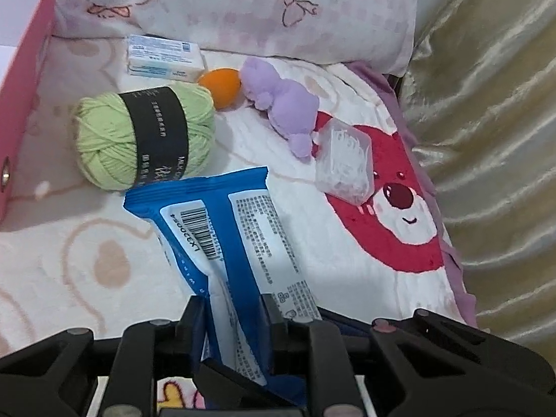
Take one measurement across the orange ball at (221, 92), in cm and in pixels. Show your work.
Actual size ≈ 4.2 cm
Endpoints: (216, 68), (225, 108)
Size in pixels = √((225 - 216)² + (108 - 68)²) = 41 px
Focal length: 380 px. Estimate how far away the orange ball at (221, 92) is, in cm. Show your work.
Depth = focal length · actual size / size in pixels = 380 · 4.2 / 41 = 38.9 cm
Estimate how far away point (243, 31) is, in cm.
40.8
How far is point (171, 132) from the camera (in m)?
0.27
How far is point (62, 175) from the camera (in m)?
0.28
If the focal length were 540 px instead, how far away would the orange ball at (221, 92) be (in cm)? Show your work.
Depth = focal length · actual size / size in pixels = 540 · 4.2 / 41 = 55.3 cm
